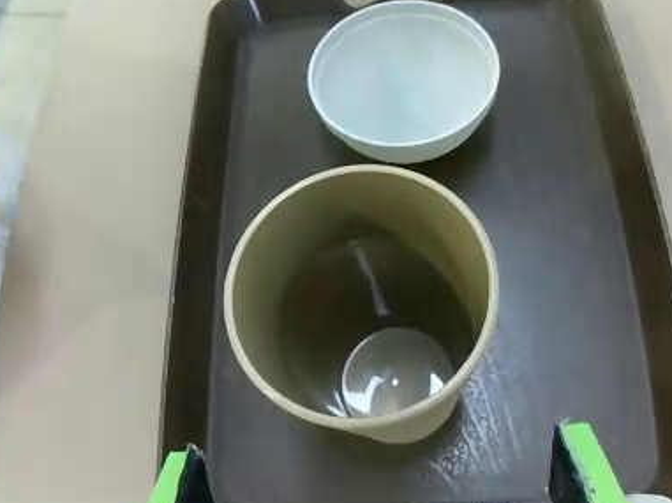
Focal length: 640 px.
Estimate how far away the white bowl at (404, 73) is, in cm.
38.9
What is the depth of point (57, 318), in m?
0.389
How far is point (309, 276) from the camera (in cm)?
26.4
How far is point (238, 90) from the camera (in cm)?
44.1
